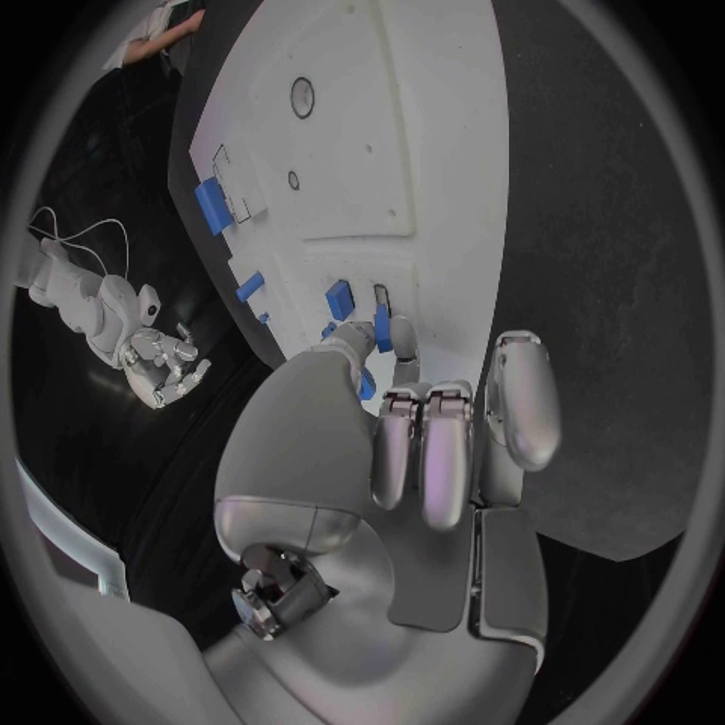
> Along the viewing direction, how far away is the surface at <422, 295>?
Approximately 5.1 in.
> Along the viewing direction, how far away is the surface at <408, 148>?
Approximately 3.1 in.
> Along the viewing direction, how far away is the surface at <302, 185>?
Approximately 4.7 in.
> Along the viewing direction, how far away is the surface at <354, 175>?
Approximately 3.8 in.
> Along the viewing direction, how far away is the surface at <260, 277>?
Approximately 9.0 in.
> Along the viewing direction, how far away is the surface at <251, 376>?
Approximately 46.7 in.
